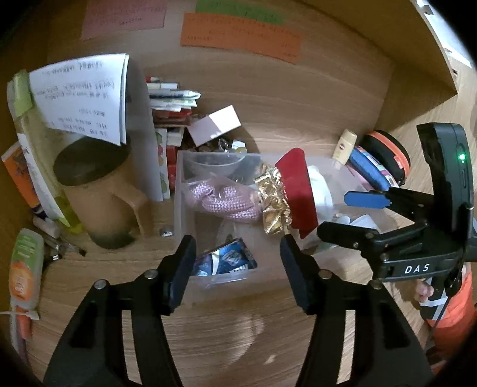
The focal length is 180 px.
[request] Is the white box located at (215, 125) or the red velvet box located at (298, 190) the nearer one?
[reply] The red velvet box
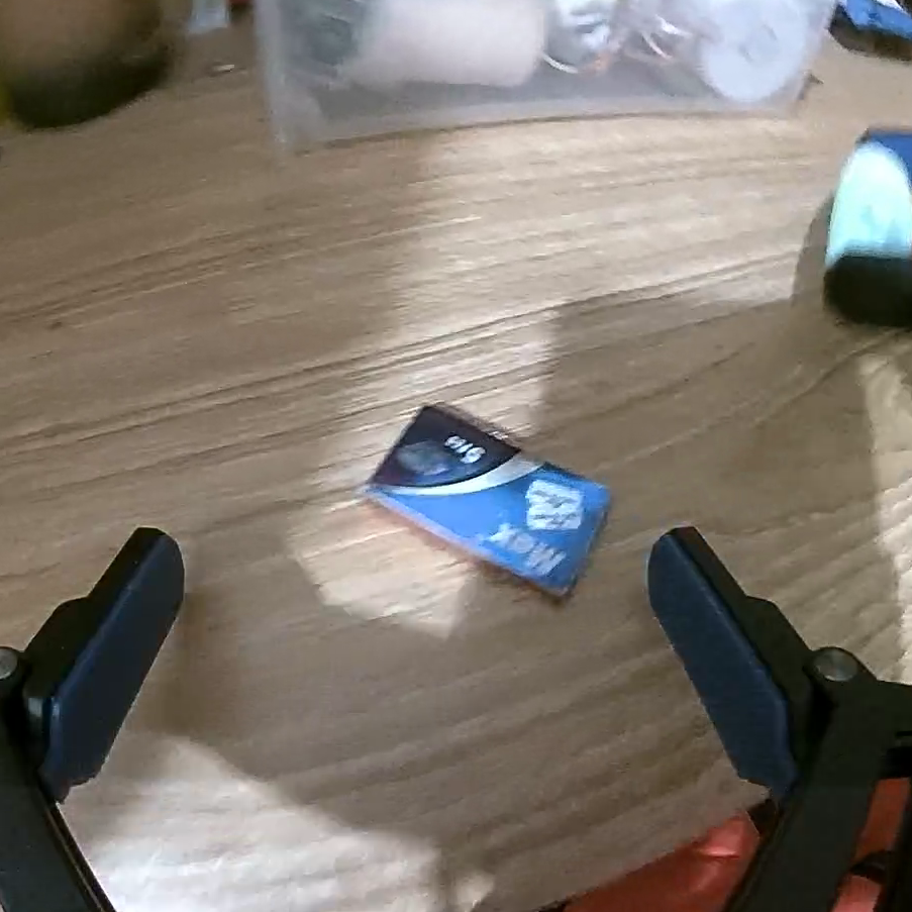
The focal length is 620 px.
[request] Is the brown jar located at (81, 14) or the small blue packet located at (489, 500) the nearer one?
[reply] The small blue packet
